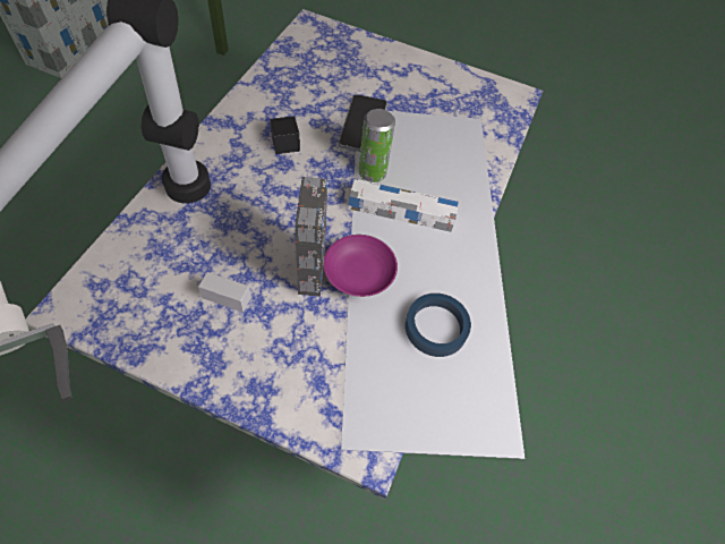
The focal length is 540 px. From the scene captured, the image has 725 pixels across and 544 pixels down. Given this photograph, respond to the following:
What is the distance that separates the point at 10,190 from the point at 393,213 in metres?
0.568

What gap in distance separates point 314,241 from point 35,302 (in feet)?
3.889

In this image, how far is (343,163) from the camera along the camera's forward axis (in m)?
1.020

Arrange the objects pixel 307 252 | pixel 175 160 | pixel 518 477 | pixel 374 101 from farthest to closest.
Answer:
pixel 518 477 > pixel 374 101 > pixel 175 160 > pixel 307 252

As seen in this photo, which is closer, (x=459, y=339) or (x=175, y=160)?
(x=459, y=339)

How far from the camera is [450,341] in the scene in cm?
83.7

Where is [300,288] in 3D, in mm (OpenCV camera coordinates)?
(-97, 26, 844)

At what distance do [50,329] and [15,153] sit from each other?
0.230m

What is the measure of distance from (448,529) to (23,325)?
1.051 meters

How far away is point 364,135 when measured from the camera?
91.5cm

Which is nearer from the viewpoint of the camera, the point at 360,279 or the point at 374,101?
the point at 360,279

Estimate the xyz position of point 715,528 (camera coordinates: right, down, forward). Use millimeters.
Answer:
(889, 646, 1357)

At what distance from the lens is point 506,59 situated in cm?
230.8

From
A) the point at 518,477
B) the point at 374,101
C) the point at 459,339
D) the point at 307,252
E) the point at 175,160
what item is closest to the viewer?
the point at 307,252

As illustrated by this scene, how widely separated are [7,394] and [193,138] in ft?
3.267

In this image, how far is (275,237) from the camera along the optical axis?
36.14 inches

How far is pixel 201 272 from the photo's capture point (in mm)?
870

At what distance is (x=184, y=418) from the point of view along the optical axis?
1.395m

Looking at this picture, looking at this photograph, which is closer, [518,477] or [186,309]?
[186,309]

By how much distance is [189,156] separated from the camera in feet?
2.887

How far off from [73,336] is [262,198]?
373 millimetres

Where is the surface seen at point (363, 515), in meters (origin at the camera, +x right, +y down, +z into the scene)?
(0.001, 0.590, 1.308)

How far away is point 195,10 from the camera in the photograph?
2.314 meters
